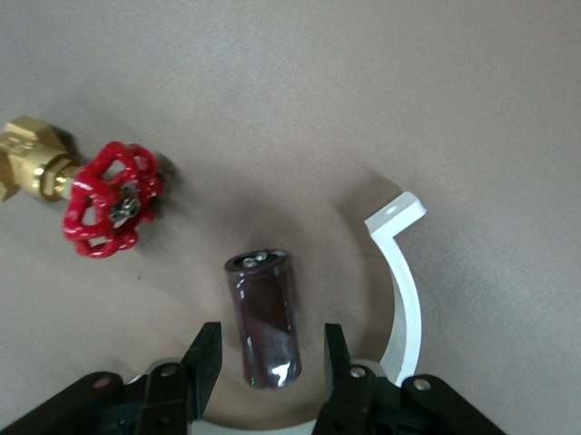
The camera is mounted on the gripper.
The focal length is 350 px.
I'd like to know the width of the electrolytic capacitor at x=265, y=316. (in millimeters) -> Close to 26 mm.
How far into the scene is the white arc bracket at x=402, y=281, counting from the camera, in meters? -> Approximately 0.156 m.
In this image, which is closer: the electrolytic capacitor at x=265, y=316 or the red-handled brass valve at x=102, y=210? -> The red-handled brass valve is the nearer one.
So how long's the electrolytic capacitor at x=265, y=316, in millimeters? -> 65 mm.
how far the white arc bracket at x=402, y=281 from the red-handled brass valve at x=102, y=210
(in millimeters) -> I get 127 mm.
